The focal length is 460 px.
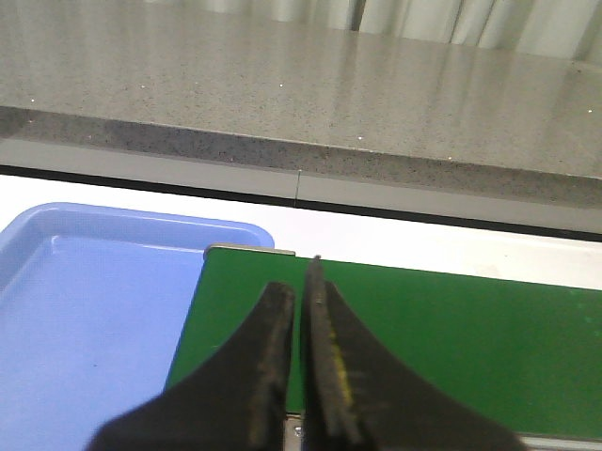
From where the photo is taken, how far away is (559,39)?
3.484 feet

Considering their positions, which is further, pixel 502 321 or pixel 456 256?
pixel 456 256

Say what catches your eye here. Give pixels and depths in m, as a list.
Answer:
- blue tray [94,318]: 0.413 m

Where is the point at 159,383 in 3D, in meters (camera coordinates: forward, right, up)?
(0.368, -0.113, -0.142)

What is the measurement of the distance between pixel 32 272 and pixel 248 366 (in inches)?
17.84

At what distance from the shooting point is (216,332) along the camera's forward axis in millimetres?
333

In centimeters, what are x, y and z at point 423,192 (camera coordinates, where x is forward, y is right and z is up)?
(57.8, 15.3, 1.6)

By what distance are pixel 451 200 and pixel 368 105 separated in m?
0.190

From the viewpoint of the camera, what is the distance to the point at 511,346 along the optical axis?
35.1 cm

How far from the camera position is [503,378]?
0.326 meters

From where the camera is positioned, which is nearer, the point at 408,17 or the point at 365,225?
the point at 365,225

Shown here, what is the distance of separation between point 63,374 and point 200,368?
0.353 meters

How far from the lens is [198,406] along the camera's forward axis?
0.209 ft

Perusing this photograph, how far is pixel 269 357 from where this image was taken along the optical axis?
0.263 ft

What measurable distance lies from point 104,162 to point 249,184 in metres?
0.180

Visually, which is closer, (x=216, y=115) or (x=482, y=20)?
(x=216, y=115)

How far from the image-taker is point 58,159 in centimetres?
57.5

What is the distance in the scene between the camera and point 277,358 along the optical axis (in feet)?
0.267
